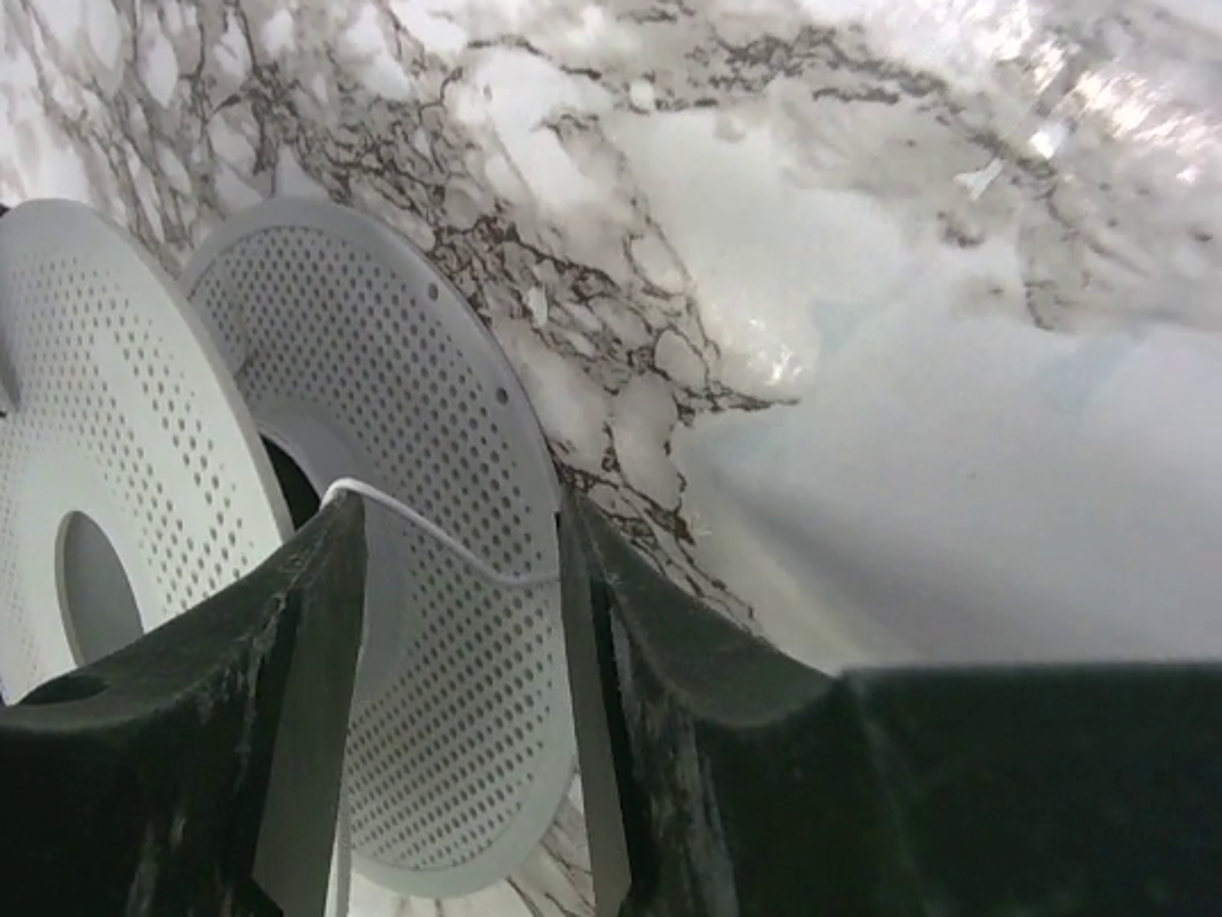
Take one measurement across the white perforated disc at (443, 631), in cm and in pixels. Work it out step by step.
Real span ≈ 17.4 cm
Opposite edges: (317, 202), (513, 868)
Span in the image = √((513 - 317)² + (868 - 202)²) = 694 px
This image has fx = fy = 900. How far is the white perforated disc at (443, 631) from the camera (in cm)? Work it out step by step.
Distance from the camera = focal length × real span / span in the image = 900 × 17.4 / 694 = 22.6 cm
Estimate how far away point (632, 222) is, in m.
0.167
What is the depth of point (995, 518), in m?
0.131
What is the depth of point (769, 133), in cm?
14.6
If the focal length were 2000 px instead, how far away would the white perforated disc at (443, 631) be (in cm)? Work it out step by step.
Distance from the camera = focal length × real span / span in the image = 2000 × 17.4 / 694 = 50.1 cm
